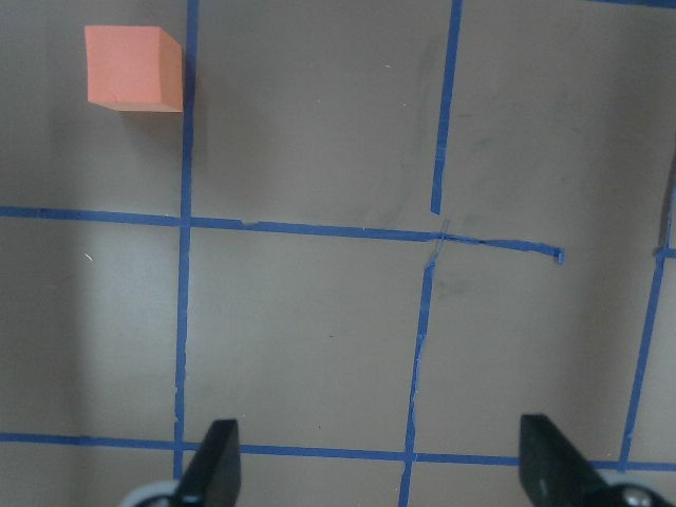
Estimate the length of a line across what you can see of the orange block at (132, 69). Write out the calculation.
Actual span ≈ 8.1 cm
Edge pixels: (87, 69), (183, 69)
Span in the image = 183 - 87 = 96 px
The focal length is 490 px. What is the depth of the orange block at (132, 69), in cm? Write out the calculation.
Distance = focal length × actual span / span in the image = 490 × 8.1 / 96 = 41.3 cm
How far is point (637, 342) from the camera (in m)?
0.514
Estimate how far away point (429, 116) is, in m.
0.471
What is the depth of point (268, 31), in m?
0.455
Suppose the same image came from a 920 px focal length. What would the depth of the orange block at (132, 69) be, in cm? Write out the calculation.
Distance = focal length × actual span / span in the image = 920 × 8.1 / 96 = 77.6 cm
